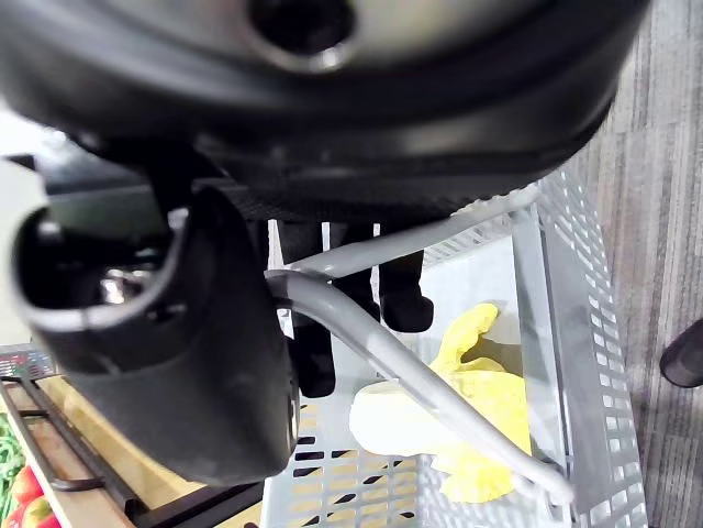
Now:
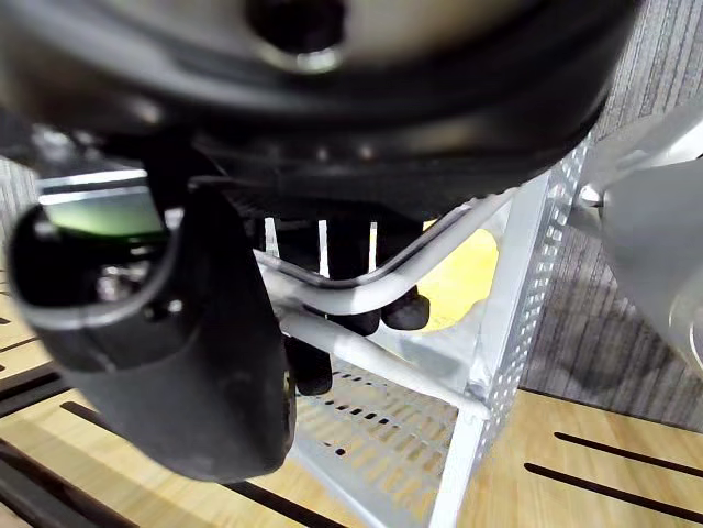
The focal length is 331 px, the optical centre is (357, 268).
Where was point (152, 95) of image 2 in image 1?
on the gripper
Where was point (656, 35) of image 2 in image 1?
out of view
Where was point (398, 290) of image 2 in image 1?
moved
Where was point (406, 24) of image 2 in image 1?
moved
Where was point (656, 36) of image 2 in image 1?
out of view
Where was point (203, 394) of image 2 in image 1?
on the gripper
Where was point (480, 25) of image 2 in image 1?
on the gripper
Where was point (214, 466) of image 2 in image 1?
on the gripper
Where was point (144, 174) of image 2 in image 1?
moved
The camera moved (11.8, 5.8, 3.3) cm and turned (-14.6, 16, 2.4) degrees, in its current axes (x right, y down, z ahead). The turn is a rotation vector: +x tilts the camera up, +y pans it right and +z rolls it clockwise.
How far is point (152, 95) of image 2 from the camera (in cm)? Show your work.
In image 1: it moves with the camera, so can't triangulate
Depth by eye ≈ 4.0 cm
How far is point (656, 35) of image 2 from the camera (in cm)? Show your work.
In image 1: out of view, so can't triangulate
Depth by eye ≈ 51.6 cm
